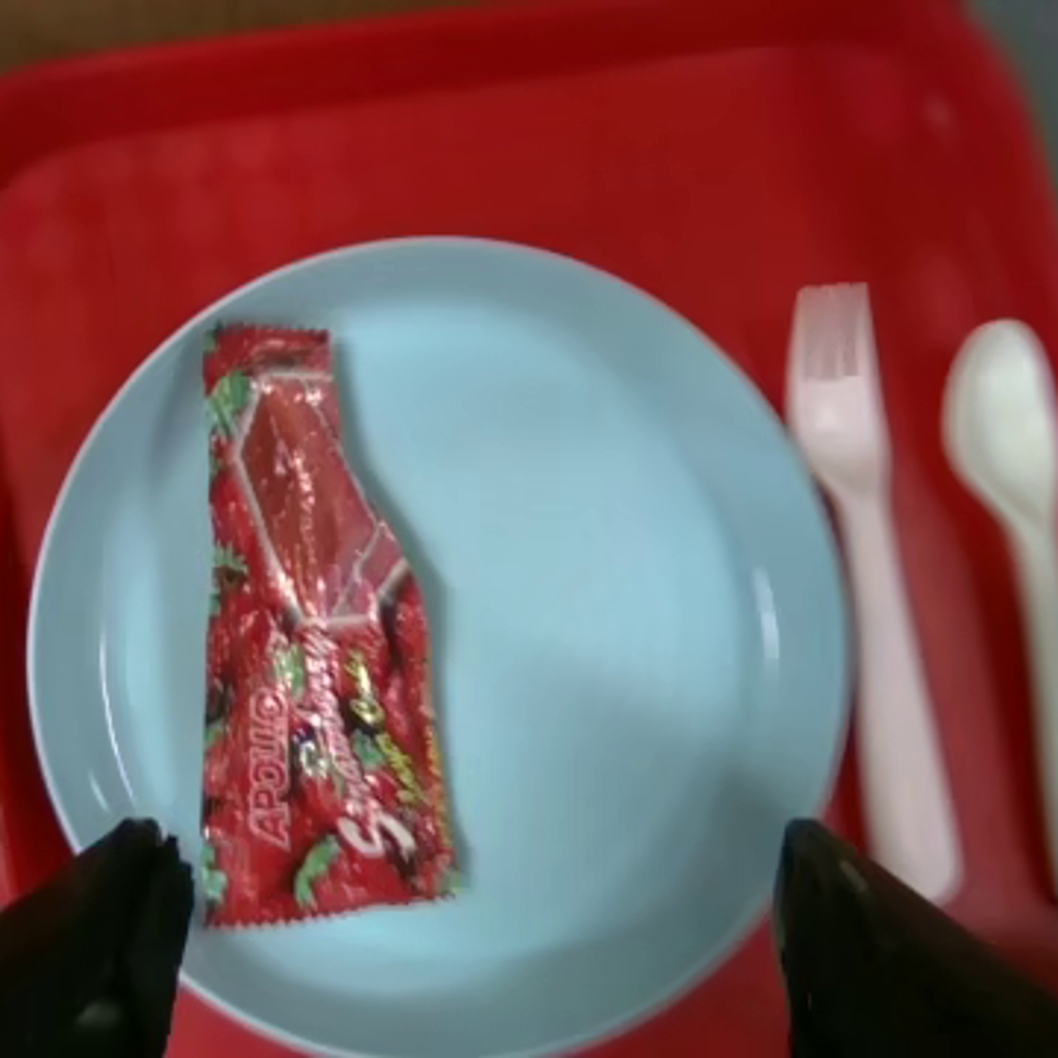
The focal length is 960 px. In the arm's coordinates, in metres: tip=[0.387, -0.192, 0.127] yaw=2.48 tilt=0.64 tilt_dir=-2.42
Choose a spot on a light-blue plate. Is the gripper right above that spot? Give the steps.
Light-blue plate: pixel (574, 456)
Going straight down, the gripper lands at: (398, 772)
Gap right in the image ~ 0.043 m
Gap up in the image ~ 0.077 m
Image right, in the arm's axes = (cos(yaw), sin(yaw)) = (cos(2.48), sin(2.48)) = (-0.789, 0.614)
Image up, in the arm's axes = (-sin(yaw), cos(yaw)) = (-0.614, -0.789)
Move = gap right * image right + gap up * image up = 0.043 * (-0.789, 0.614) + 0.077 * (-0.614, -0.789) = (-0.081, -0.034) m
Goal = tip + move = (0.387, -0.192) + (-0.081, -0.034) = (0.306, -0.226) m
Distance to move = sqrt((-0.081)**2 + (-0.034)**2) = 0.088 m
Lined up (within 0.02 m)? 0.088 >= 0.02, so no
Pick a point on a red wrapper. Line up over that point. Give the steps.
Red wrapper: pixel (324, 789)
Going straight down, the gripper lands at: (398, 772)
Gap right in the image ~ -0.016 m
Gap up in the image ~ -0.004 m
Image right, in the arm's axes = (cos(yaw), sin(yaw)) = (cos(2.48), sin(2.48)) = (-0.789, 0.614)
Image up, in the arm's axes = (-sin(yaw), cos(yaw)) = (-0.614, -0.789)
Move = gap right * image right + gap up * image up = -0.016 * (-0.789, 0.614) + (-0.004) * (-0.614, -0.789) = (0.015, -0.007) m
Goal = tip + move = (0.387, -0.192) + (0.015, -0.007) = (0.402, -0.199) m
Distance to move = sqrt(0.015**2 + (-0.007)**2) = 0.017 m
Lined up already (within 0.02 m)? 0.017 < 0.02, so yes
